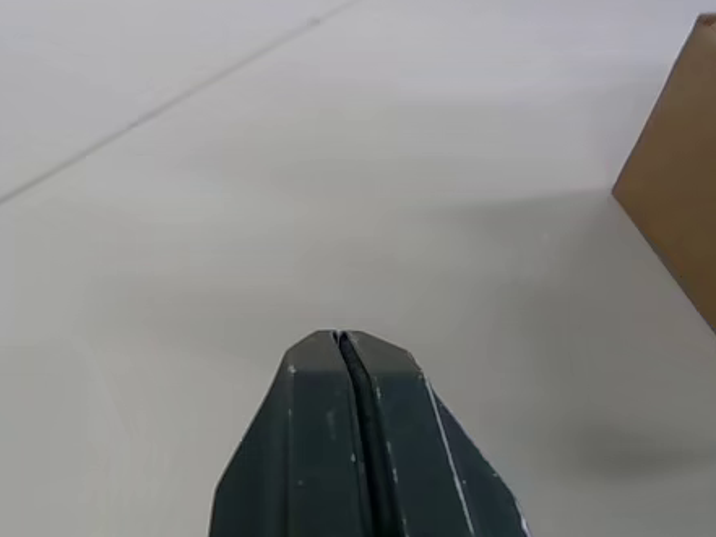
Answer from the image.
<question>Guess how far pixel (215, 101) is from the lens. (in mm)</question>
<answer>223 millimeters</answer>
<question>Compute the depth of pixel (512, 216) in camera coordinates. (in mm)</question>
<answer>192 millimeters</answer>
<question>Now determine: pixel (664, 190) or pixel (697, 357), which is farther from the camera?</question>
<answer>Pixel (664, 190)</answer>
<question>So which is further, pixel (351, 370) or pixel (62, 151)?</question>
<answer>Pixel (62, 151)</answer>
